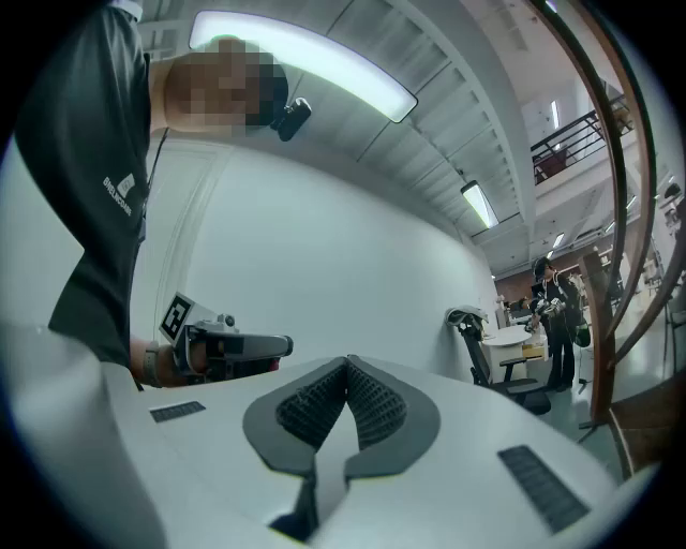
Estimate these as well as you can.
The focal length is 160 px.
Q: How far off is the point at <237, 347> from whoever took this picture (millimeters)? Digits only.
A: 167
Q: Estimate the distance from the camera to the point at <444, 168>. Measure in millimeters. Digits only.
A: 1432
Q: Which lies at a shorter distance from the camera: the point at <299, 257> or the point at <326, 133>?
A: point at <299, 257>
Q: How far back from the lens is the point at <309, 326> (millimeters)? Digits only.
A: 692
Q: Which of the two, the point at <426, 358> or the point at <460, 205>, is further from the camera?
A: point at <460, 205>
